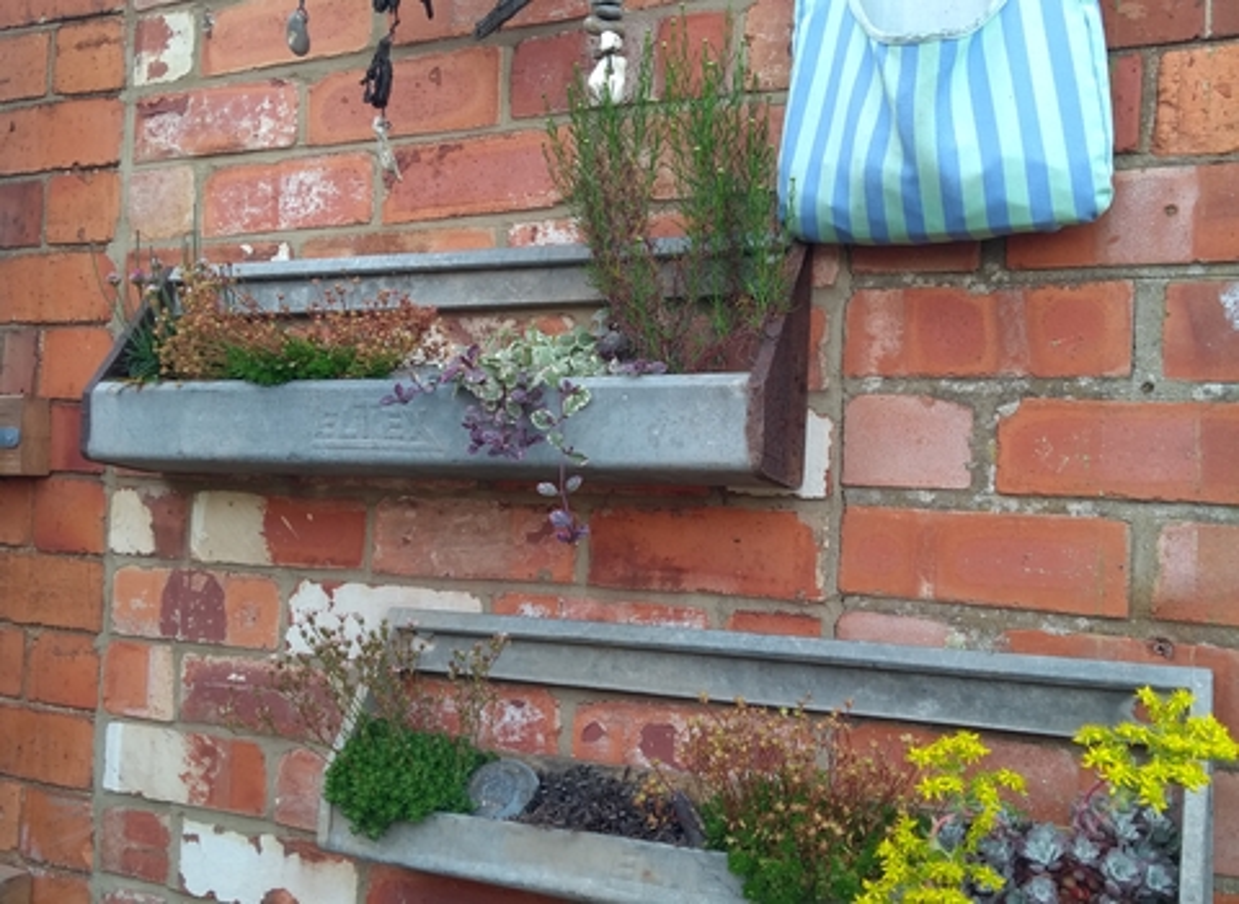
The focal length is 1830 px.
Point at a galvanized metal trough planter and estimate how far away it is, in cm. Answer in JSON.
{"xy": [429, 422], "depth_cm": 143.6}
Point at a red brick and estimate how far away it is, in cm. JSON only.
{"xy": [987, 559], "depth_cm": 138.9}
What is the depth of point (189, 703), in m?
1.691
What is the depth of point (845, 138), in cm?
136.5
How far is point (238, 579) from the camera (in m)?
1.674
